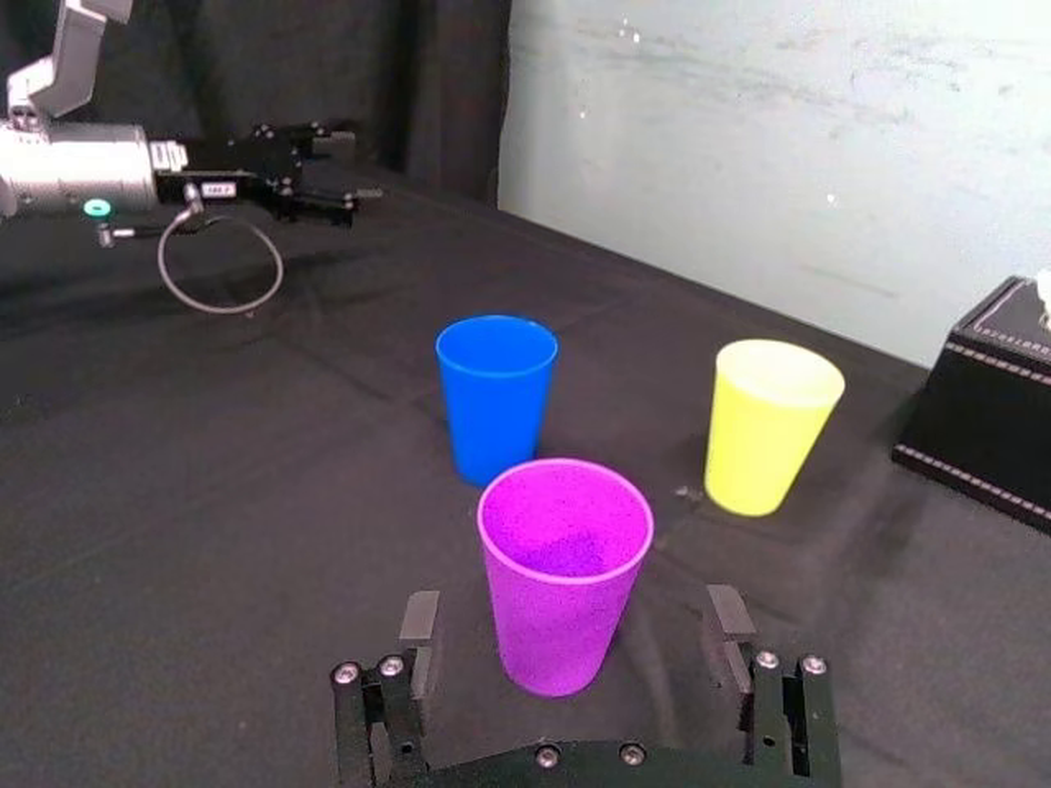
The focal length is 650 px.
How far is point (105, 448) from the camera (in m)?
0.377
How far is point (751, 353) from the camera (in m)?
0.354
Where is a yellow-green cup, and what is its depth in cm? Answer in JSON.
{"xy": [774, 424], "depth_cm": 31.5}
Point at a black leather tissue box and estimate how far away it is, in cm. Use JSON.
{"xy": [994, 411], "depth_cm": 35.6}
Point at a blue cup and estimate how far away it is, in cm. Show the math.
Pixel: (495, 394)
Endpoints: (446, 407), (549, 389)
Span in the image = √((549 − 446)² + (407 − 389)²) = 105 px
Real span ≈ 5.5 cm
Depth = focal length × real span / span in the image = 650 × 5.5 / 105 = 34.0 cm
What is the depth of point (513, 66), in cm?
103.5
